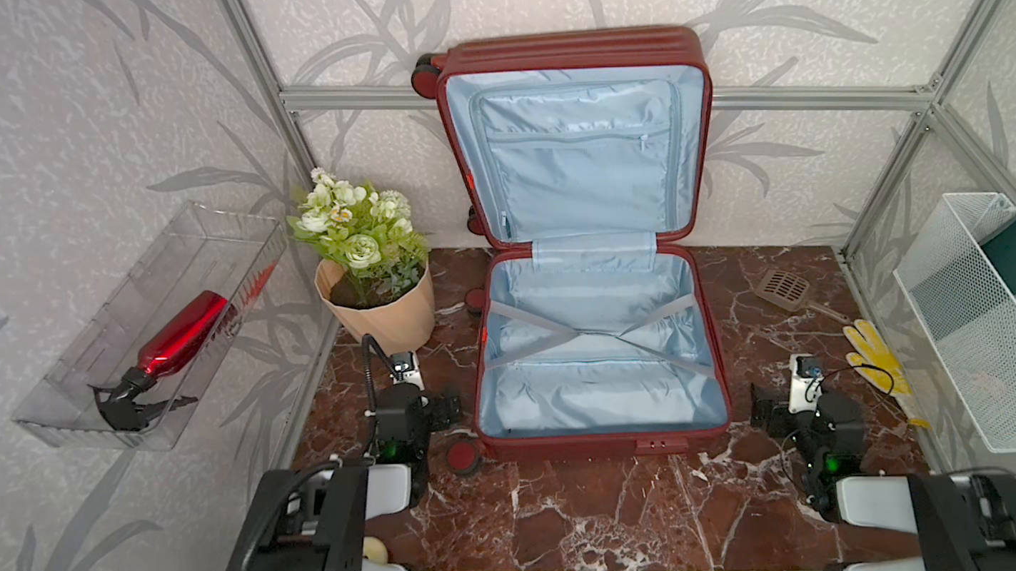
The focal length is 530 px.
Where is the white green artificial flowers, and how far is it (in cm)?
(394, 255), 96.6 cm
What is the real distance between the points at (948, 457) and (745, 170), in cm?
66.3
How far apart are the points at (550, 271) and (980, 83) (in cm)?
82.4
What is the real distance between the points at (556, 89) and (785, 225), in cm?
68.6
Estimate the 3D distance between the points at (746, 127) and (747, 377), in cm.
49.2
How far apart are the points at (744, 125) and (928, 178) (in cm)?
36.6
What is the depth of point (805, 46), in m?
0.914
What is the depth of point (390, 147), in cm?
105.8
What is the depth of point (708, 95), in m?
0.792
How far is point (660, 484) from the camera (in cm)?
88.8
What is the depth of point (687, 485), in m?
0.886
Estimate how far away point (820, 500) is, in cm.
69.1
